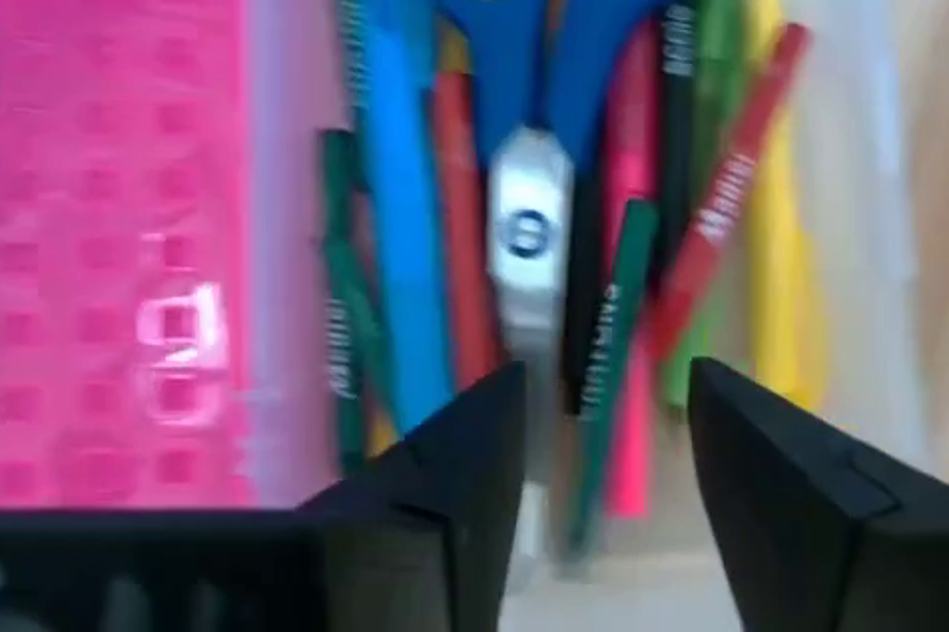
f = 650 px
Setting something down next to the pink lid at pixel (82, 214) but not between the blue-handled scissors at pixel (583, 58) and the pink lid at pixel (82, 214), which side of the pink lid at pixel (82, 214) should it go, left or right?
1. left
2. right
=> 1
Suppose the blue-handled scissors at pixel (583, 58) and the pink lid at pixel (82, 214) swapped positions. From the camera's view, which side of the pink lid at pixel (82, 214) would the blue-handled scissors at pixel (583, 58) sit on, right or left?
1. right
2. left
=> 2
